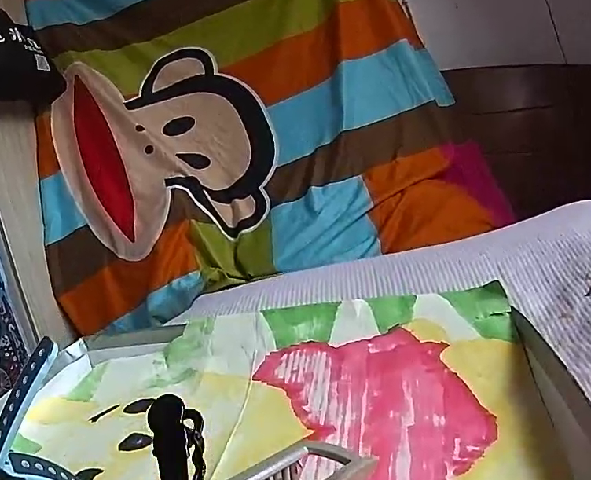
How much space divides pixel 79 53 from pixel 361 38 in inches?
34.88

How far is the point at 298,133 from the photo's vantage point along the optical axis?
143.2 centimetres

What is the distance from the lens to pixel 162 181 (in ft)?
4.377

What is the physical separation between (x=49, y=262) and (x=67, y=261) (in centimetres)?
6.5

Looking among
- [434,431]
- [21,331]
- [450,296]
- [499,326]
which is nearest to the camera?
[434,431]

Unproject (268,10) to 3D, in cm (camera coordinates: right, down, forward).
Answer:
(-4.4, -77.9, 149.9)

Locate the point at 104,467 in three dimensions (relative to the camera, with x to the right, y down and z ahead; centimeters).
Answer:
(-10.6, 12.6, 23.3)

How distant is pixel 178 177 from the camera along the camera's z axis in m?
1.353

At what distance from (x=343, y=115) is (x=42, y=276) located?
99.1 cm

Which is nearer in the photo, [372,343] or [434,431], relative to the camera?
[434,431]

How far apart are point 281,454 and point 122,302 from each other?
118.3 centimetres

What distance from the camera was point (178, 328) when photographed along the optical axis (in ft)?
1.189

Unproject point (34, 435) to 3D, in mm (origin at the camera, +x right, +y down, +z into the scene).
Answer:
(-175, 127, 271)

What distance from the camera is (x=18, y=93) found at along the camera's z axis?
3.892 ft

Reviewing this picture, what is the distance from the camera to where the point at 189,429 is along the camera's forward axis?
0.116 m

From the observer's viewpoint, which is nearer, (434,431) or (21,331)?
(434,431)

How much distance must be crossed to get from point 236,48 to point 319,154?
471mm

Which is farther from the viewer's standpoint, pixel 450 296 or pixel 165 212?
pixel 165 212

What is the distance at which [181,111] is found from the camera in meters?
1.475

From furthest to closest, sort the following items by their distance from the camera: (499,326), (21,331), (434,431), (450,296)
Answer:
(21,331)
(450,296)
(499,326)
(434,431)

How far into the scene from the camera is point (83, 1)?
148.7cm

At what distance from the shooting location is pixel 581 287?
1.095 feet

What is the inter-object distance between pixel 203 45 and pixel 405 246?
0.929m
